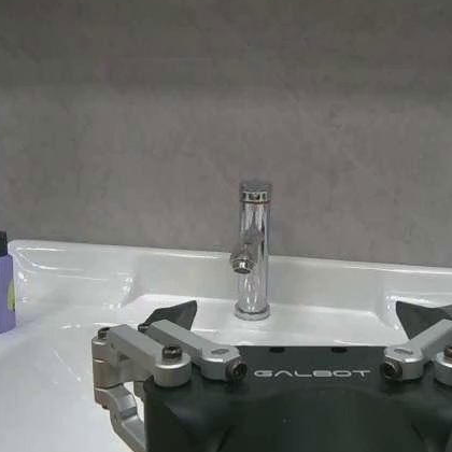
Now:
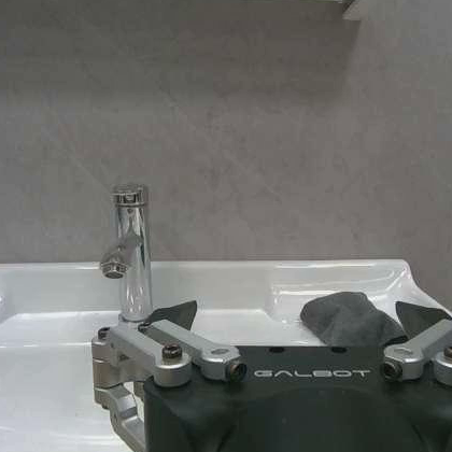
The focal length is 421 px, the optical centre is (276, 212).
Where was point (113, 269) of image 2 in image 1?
[242, 265]
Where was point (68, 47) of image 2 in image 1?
[201, 46]
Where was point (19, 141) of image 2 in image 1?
[153, 135]
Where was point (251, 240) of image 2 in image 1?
[365, 241]
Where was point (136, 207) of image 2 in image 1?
[259, 204]
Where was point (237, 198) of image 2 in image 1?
[354, 198]
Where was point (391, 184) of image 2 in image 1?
out of view
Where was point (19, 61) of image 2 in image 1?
[158, 60]
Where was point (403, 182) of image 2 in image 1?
out of view
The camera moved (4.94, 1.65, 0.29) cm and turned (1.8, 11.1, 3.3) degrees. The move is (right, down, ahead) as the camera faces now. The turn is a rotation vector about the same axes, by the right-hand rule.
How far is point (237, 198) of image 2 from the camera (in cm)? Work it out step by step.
Match in image 1: (354, 198)
Lens distortion: small
With the camera's turn undone = (354, 198) rotated by (-1.8, -11.1, -3.3) degrees = (271, 209)
Disparity in x = 271 - 237 = 34 px
Pixels from centre = 271 - 276 = -5 px
Depth = (focal length * move right - pixels from centre * move ahead) / disparity = (421 * 4.94 - (-5) * 0.29) / 34 = (2079.74 - (-1.45)) / 34 = 2081.19 / 34 = 61.2 cm
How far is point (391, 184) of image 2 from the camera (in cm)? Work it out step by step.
Match in image 1: out of view, so can't triangulate
Depth ≈ 62.7 cm
